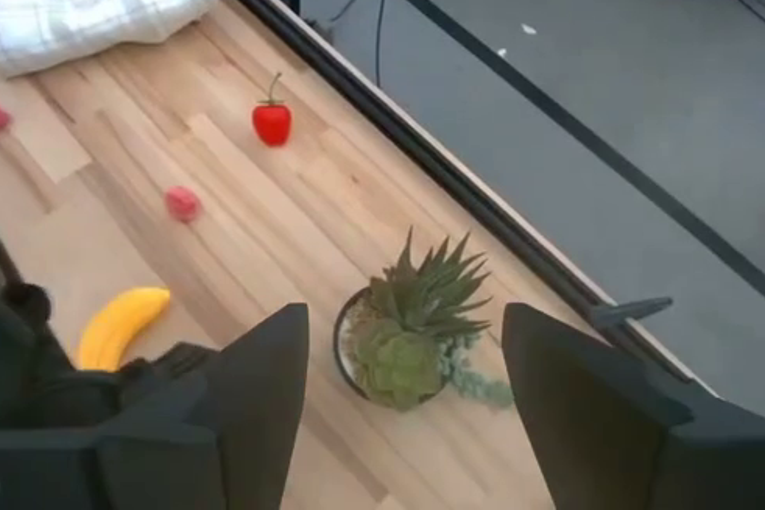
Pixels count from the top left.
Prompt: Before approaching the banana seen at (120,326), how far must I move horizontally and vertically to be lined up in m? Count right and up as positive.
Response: (-0.214, -0.165)

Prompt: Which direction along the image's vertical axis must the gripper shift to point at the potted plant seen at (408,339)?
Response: down

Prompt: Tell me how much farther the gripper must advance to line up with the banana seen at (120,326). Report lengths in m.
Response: 0.265

